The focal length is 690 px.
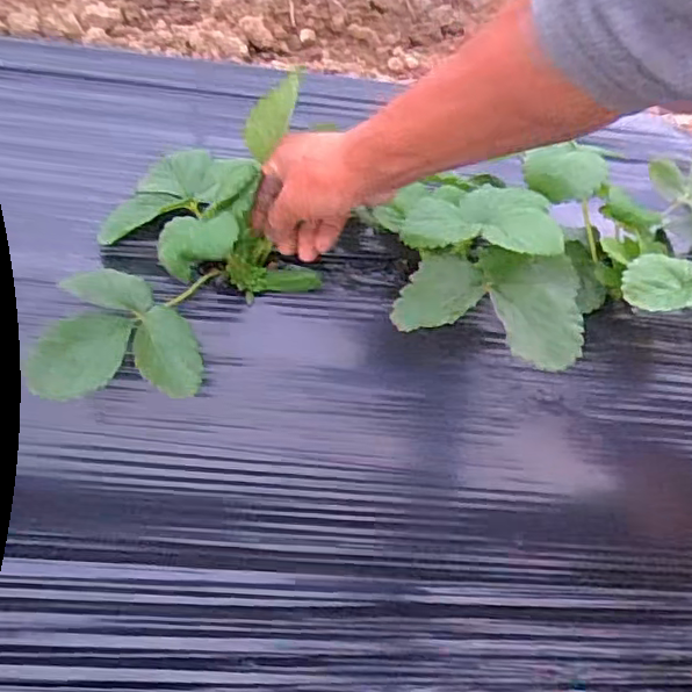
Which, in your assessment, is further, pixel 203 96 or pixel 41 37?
pixel 41 37

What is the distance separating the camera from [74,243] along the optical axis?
1.949ft

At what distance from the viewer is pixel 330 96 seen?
0.809 m

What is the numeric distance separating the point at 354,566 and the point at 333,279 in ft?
0.796

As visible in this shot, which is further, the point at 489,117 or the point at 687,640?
the point at 687,640

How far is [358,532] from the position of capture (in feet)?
1.890

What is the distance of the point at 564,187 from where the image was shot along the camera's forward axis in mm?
564

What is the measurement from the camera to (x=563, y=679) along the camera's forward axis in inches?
23.06

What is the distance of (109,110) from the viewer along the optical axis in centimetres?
72.3

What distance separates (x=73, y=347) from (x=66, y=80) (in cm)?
41.5

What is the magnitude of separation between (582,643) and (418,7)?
0.930 m

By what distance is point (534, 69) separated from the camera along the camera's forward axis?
330 millimetres

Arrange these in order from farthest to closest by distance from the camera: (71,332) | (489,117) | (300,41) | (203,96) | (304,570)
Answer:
(300,41) > (203,96) > (304,570) > (71,332) > (489,117)

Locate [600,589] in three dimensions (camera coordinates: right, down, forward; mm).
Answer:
(222, 212, 601)

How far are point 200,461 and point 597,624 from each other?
372 millimetres

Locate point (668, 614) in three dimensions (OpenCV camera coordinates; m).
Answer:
(0.287, 0.239, 0.615)

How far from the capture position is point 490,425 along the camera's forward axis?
0.573m

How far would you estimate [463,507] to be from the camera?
1.895 feet

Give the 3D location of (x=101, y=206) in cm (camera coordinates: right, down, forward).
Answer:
(-22.2, -12.7, 62.7)

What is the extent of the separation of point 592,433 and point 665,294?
12.8 cm

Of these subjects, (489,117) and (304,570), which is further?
(304,570)

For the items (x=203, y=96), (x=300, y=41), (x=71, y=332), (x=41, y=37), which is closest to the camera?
(x=71, y=332)

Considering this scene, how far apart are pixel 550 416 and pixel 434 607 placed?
7.47 inches
